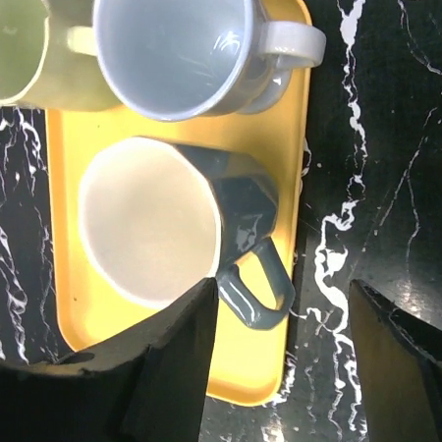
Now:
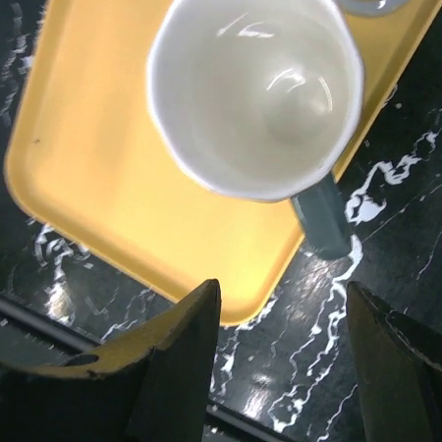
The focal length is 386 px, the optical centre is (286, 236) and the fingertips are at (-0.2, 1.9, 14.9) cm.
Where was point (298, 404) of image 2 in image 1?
out of view
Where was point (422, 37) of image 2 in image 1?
[307, 108]
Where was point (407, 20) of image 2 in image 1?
[293, 99]
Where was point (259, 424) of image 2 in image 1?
out of view
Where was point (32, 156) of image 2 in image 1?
[75, 312]
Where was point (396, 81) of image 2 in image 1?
[302, 149]
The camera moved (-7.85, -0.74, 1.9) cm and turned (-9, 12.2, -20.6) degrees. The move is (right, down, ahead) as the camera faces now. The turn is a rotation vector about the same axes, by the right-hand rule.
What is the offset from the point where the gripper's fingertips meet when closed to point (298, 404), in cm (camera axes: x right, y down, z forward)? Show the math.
Match in image 1: out of view, so can't triangulate
Estimated depth: about 30.9 cm
Right of the camera = (x - centre x) * depth / focal length = (298 - 286) * 30.9 / 386 = 1.0 cm
Down from the camera = (y - centre y) * depth / focal length = (404 - 236) * 30.9 / 386 = 13.4 cm
From the fingertips = (right, down, depth) - fingertips = (1.0, 13.4, 30.9) - (-0.2, 1.9, 14.9) = (1.2, 11.5, 16.0) cm
Between the fingers? no
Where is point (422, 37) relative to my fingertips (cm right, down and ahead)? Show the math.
Match in image 1: (307, 108)
Lens distortion: small
Corrected for the turn = (307, 108) rotated by (9, -12.2, 20.6) degrees = (283, 40)
Disparity in x = 283 - 422 = -139 px
Pixels from centre = 283 - 286 = -3 px
Depth = (focal length * move right - pixels from centre * move ahead) / disparity = (386 * (-7.85) - (-3) * 1.9) / (-139) = (-3030.1 - (-5.7)) / (-139) = -3024.4 / (-139) = 21.8 cm
Right of the camera = (x - centre x) * depth / focal length = (422 - 286) * 21.8 / 386 = 7.7 cm
Down from the camera = (y - centre y) * depth / focal length = (37 - 236) * 21.8 / 386 = -11.2 cm
From the fingertips = (right, down, depth) - fingertips = (7.7, -11.2, 21.8) - (-0.2, 1.9, 14.9) = (7.9, -13.1, 6.9) cm
Between the fingers? no
